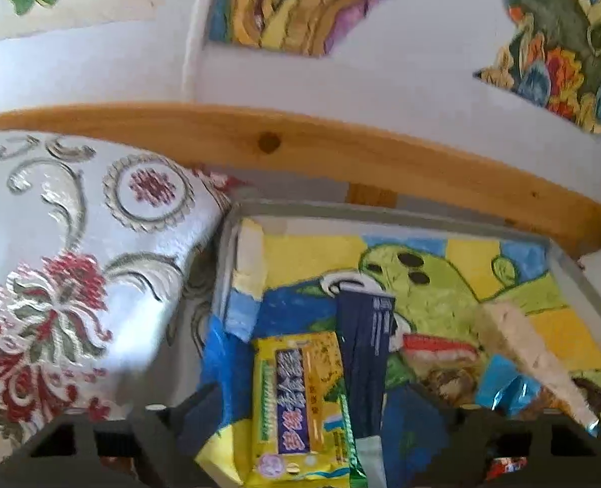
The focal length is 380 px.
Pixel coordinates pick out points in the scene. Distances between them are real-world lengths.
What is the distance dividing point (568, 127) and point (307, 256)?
1.301 ft

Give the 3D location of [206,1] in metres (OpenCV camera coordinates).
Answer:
(-0.097, -0.257, 0.320)

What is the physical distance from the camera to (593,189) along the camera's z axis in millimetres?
422

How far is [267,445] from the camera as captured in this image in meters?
0.161

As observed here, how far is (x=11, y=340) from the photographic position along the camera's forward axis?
0.145 meters

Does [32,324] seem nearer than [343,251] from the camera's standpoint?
Yes

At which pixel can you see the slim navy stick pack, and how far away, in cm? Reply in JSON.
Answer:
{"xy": [363, 352], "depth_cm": 23.7}

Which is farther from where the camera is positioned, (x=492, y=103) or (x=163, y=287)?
(x=492, y=103)

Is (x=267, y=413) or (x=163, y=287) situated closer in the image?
(x=267, y=413)

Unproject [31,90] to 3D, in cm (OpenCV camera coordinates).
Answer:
(-32.1, -19.9, 33.6)

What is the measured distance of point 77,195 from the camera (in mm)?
203

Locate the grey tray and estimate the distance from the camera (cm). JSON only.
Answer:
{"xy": [582, 281], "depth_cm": 31.0}

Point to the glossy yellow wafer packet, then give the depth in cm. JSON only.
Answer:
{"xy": [298, 402], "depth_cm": 18.4}

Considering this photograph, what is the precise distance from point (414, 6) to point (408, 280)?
296mm

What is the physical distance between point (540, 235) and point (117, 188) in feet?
1.372

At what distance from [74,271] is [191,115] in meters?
0.186

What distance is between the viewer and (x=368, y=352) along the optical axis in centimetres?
23.7

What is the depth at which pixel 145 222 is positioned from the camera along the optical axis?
0.741ft

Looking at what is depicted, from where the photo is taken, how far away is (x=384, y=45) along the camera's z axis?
353mm

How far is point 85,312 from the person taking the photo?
171 mm
